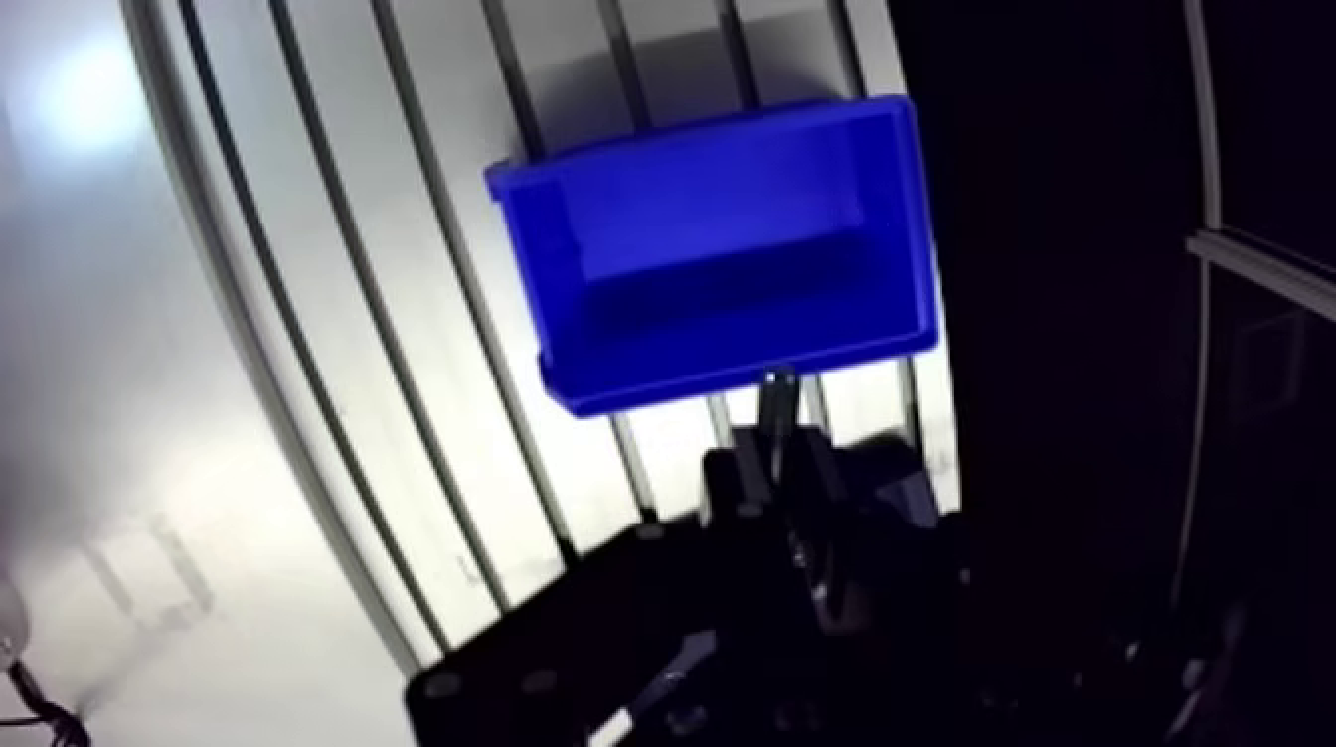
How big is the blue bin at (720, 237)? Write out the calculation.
True size ≈ 16.8 cm
Opposite edges: (528, 293), (926, 214)
Size in pixels = √((926 - 528)² + (293 - 214)²) = 406 px
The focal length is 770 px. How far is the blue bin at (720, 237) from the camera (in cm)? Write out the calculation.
Distance = focal length × true size / size in pixels = 770 × 16.8 / 406 = 31.9 cm
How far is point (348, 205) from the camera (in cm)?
34.3
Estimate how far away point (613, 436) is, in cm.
39.3
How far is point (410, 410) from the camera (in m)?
0.39
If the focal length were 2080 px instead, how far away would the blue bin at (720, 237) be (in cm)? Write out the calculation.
Distance = focal length × true size / size in pixels = 2080 × 16.8 / 406 = 86.1 cm
